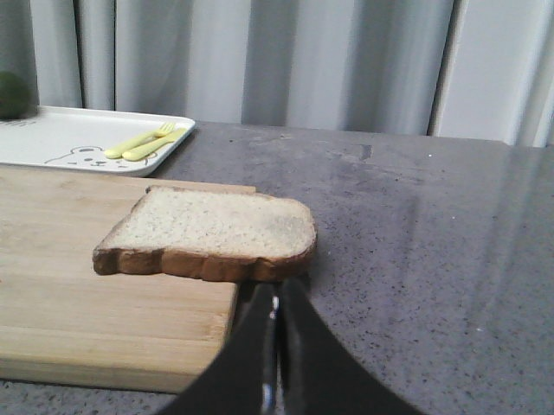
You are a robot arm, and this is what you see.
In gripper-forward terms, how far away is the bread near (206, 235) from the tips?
16.3 centimetres
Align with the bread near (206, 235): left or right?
left
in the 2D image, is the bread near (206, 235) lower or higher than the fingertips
higher
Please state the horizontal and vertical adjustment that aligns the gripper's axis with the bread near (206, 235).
left: 5.0 centimetres; down: 5.4 centimetres
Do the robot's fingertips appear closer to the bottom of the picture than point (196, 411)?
no
